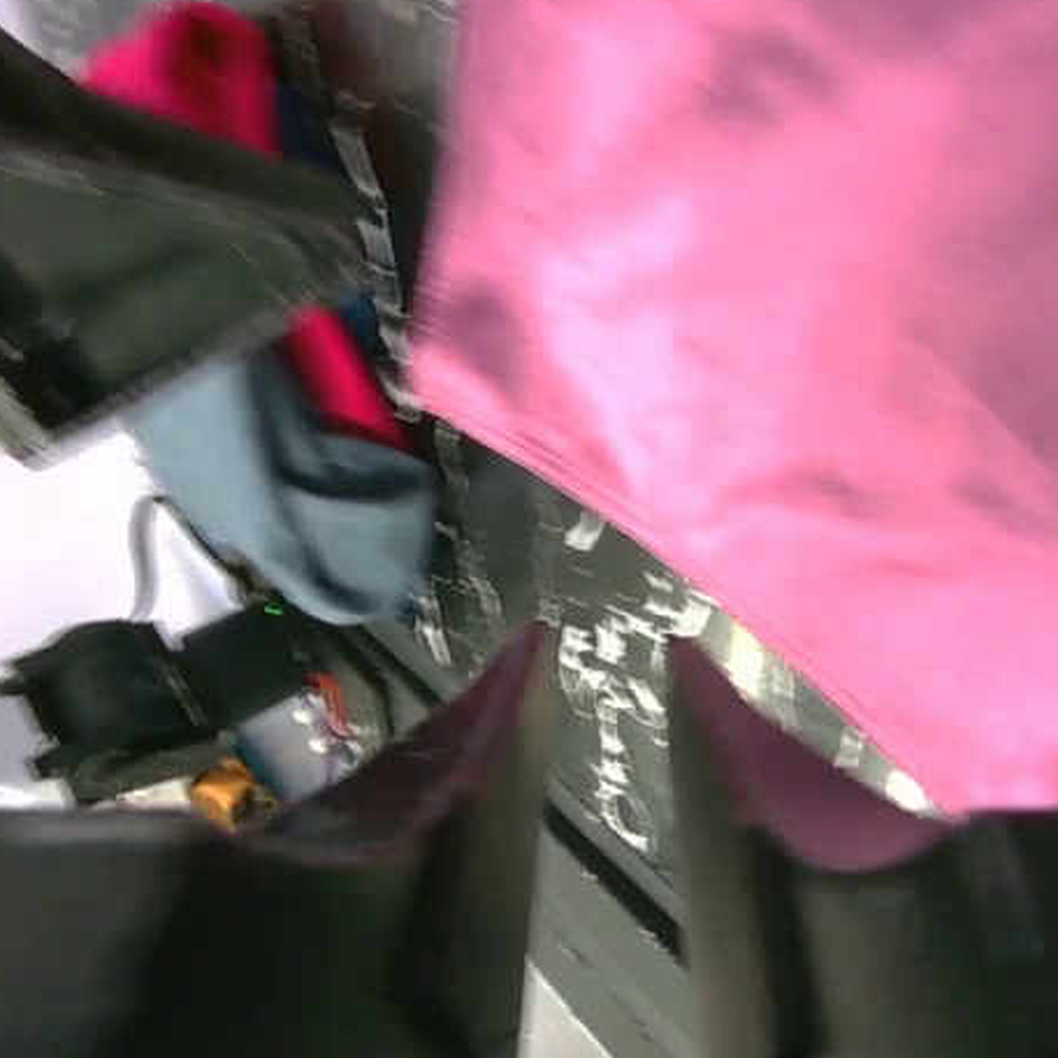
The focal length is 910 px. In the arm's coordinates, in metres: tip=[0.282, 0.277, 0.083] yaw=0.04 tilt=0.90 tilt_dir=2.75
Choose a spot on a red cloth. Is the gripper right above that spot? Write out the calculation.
Red cloth: at (193, 68)
Spot straight below the gripper: (856, 509)
Gap right in the image ~ -0.241 m
Gap up in the image ~ 0.075 m
Image right, in the arm's axes = (cos(yaw), sin(yaw)) = (cos(0.04), sin(0.04)) = (0.999, 0.040)
Image up, in the arm's axes = (-sin(yaw), cos(yaw)) = (-0.040, 0.999)
Move = gap right * image right + gap up * image up = -0.241 * (0.999, 0.040) + 0.075 * (-0.040, 0.999) = (-0.244, 0.065) m
Target = tip + move = (0.282, 0.277) + (-0.244, 0.065) = (0.038, 0.342) m
Distance to move = sqrt((-0.244)**2 + 0.065**2) = 0.253 m
Lined up (within 0.02 m)? 0.253 >= 0.02, so no
